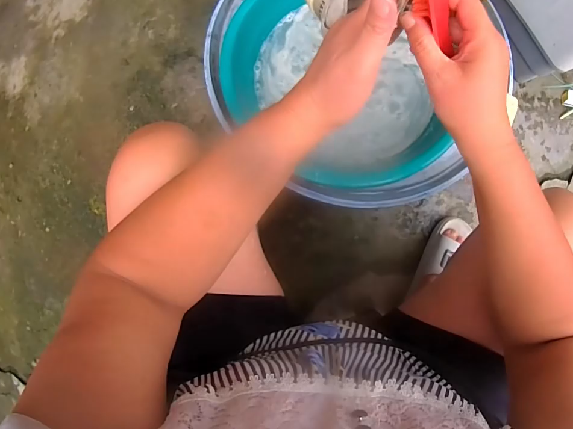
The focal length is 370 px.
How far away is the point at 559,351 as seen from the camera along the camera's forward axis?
0.825 feet

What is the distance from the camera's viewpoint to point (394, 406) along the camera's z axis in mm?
239

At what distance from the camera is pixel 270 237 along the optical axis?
0.843 meters

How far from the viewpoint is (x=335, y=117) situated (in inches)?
10.58

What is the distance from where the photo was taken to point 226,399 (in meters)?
0.235

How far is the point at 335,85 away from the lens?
0.823 ft

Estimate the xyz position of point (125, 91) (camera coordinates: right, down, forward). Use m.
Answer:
(-0.410, -0.294, 0.828)

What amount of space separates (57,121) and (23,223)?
30.0cm

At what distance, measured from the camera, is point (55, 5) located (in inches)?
34.00

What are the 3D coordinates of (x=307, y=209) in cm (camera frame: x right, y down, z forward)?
(4.8, -1.0, 82.9)

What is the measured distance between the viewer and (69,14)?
86.2cm

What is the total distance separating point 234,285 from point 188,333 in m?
0.444

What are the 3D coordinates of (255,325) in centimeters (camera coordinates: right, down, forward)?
(-7.2, 24.6, 79.8)

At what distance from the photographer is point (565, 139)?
75.4cm

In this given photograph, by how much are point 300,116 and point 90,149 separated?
0.770 metres

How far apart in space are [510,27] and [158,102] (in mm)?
835

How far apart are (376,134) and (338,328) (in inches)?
10.76
